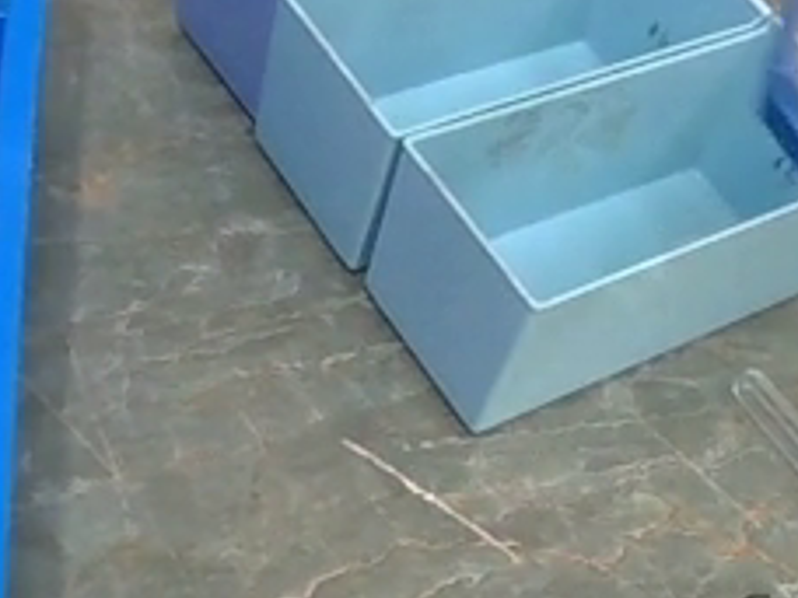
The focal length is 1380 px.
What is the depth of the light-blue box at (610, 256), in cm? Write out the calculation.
Real size ≈ 9.6 cm
Opposite edges: (547, 93), (649, 357)
Size in the image = √((649 − 547)² + (357 − 93)²) = 283 px
Depth = focal length × real size / size in the image = 1380 × 9.6 / 283 = 46.8 cm
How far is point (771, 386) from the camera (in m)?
0.50
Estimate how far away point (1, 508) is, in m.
0.32
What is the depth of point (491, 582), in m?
0.43
